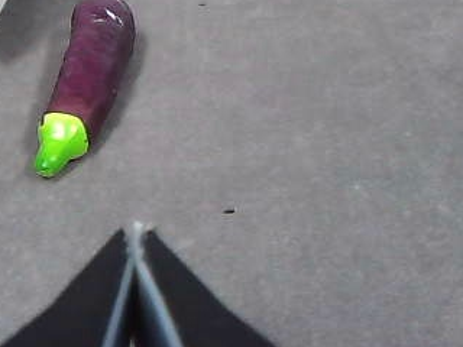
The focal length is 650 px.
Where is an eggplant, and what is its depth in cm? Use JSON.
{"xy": [97, 54], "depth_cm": 38.2}
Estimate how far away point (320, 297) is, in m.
0.272
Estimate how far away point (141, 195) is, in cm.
32.8
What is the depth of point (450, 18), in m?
0.490
